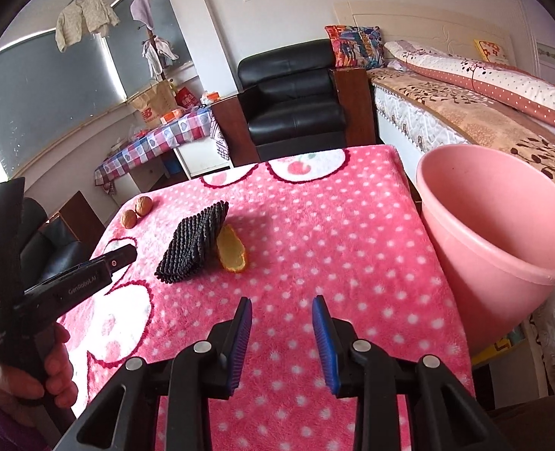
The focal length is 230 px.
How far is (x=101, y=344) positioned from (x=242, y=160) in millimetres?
1379

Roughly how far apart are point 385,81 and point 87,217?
5.338ft

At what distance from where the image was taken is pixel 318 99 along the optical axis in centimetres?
130.4

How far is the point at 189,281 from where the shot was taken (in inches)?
8.88

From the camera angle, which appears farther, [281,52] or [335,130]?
[281,52]

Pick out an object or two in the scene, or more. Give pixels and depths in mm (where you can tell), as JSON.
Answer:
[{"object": "mat", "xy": [194, 241], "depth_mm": 227}, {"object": "pink dotted fuzzy blanket", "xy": [323, 234], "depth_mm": 221}, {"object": "bed", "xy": [475, 105]}, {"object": "windows", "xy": [39, 97]}, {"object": "round pink plastic bucket", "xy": [505, 230]}]

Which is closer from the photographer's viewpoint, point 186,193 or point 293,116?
point 186,193

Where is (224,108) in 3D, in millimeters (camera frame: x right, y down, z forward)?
(-311, -688, 1227)

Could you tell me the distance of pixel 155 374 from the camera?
61 mm

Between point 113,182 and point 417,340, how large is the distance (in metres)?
2.233

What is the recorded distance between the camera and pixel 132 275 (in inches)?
10.31

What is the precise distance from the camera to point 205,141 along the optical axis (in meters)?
1.416

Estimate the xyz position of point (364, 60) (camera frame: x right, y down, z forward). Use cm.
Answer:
(58.2, -115.4, 123.1)

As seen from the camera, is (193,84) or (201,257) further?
(193,84)

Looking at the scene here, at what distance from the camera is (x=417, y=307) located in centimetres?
13.1

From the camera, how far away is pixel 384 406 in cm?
4.4

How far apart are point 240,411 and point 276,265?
0.421 feet

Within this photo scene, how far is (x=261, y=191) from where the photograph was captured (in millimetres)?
312
